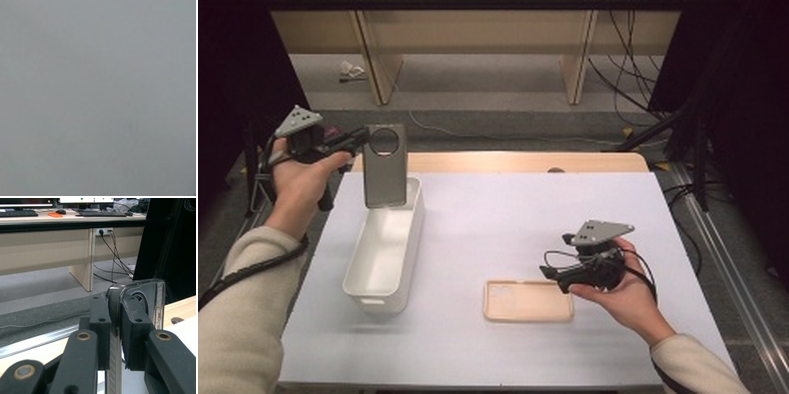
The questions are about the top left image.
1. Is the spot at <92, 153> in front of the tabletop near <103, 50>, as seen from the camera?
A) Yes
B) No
A
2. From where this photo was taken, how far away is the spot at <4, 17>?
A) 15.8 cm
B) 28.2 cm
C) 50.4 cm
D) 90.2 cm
B
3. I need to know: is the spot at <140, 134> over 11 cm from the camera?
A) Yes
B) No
A
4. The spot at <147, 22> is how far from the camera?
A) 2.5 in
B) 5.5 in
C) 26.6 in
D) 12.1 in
D
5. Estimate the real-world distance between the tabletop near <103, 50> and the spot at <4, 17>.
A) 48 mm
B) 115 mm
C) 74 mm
C
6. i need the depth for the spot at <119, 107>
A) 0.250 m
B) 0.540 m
A
